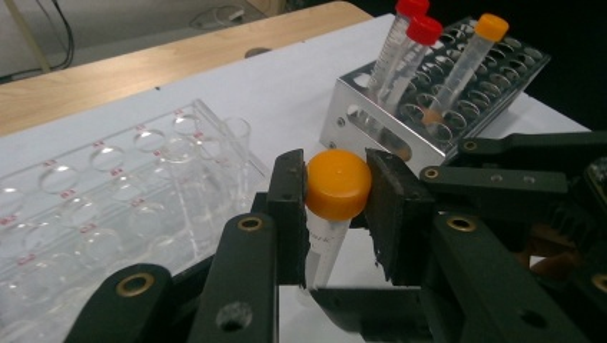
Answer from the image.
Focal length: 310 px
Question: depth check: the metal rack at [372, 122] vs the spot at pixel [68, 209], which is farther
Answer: the metal rack at [372, 122]

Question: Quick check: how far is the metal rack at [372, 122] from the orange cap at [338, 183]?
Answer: 17.2 centimetres

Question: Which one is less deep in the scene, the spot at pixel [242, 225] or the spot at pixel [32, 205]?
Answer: the spot at pixel [242, 225]

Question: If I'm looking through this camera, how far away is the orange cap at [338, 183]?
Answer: 9.2 centimetres

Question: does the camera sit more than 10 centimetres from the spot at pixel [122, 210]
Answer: yes

